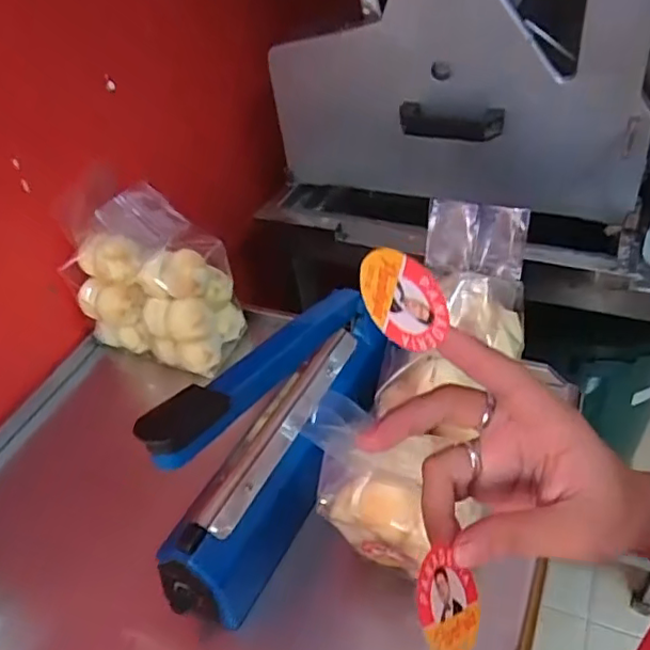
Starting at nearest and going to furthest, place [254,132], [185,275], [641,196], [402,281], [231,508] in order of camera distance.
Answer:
[402,281] < [231,508] < [185,275] < [641,196] < [254,132]

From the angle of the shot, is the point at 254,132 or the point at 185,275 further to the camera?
the point at 254,132

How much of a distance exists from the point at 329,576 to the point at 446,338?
39.7 centimetres

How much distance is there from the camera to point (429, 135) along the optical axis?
80.5 centimetres

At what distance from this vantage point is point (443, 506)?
28.1 cm

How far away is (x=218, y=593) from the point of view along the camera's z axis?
51.9cm

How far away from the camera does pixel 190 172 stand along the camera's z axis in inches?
49.72

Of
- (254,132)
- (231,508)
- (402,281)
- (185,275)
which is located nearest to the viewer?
(402,281)

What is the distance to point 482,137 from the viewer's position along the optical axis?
2.555 ft

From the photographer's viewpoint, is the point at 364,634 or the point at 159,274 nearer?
the point at 364,634

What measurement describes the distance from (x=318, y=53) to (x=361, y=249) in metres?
0.267

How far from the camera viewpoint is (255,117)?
1.079 meters

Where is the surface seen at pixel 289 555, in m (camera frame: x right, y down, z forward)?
(-0.032, 0.209, 0.570)

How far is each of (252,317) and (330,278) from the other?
23.7 cm

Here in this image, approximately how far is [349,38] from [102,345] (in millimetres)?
495

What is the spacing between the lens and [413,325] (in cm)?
25.1

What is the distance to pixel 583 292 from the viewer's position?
787 millimetres

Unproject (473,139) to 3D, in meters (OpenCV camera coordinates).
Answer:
(0.185, -0.231, 0.788)

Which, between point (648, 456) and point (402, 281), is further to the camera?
point (648, 456)

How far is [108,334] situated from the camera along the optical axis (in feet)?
2.587

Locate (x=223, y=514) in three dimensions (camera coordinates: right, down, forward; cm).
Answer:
(-8.4, 15.7, 52.4)

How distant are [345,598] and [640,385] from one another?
30.81 inches

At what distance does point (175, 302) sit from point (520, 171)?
1.601 feet
